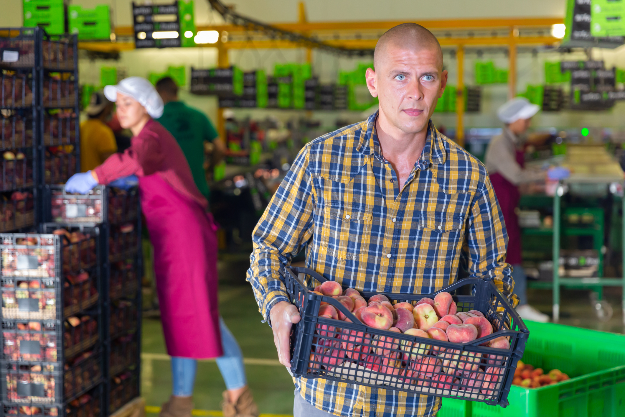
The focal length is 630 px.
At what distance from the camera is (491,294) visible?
1.68 metres

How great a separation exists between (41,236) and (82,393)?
0.84m

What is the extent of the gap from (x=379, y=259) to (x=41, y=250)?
1829mm

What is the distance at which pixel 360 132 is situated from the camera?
1.77m

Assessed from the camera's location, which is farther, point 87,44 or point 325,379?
point 87,44

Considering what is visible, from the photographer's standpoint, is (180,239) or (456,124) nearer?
(180,239)

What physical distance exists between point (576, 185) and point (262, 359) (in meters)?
3.64

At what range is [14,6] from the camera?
6285mm

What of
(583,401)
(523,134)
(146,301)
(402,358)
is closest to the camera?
(402,358)

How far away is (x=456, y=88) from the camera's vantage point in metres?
11.0

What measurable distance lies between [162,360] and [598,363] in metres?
3.31

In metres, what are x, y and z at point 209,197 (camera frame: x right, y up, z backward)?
(-1.09, 0.11, -6.63)

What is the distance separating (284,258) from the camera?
175 centimetres

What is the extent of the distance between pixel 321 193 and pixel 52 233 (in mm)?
1773

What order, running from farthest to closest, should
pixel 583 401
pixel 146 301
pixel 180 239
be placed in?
1. pixel 146 301
2. pixel 180 239
3. pixel 583 401

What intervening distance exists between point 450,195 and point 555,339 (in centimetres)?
155

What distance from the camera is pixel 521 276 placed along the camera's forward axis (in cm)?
568

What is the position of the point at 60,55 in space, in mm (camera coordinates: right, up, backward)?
(-1392, 845, -3486)

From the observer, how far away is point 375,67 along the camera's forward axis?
1.70m

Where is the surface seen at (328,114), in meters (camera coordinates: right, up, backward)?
(0.36, 2.18, -14.59)

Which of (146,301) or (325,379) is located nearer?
(325,379)

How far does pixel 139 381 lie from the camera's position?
12.0 ft

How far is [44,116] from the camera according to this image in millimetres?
3379
